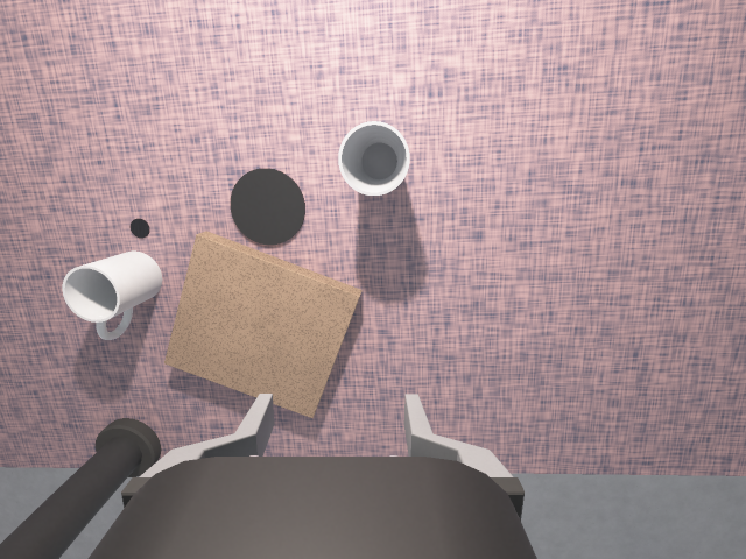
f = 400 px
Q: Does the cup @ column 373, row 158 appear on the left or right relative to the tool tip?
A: right
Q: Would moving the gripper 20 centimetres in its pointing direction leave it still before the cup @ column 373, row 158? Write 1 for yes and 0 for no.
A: 1
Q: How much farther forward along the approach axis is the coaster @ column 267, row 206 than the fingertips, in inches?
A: 14.4 inches
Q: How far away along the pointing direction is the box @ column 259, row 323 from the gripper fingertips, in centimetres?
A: 34.2 centimetres
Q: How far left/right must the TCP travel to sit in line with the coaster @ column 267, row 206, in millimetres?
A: left 111 millimetres
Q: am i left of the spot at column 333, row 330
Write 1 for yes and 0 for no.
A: 0
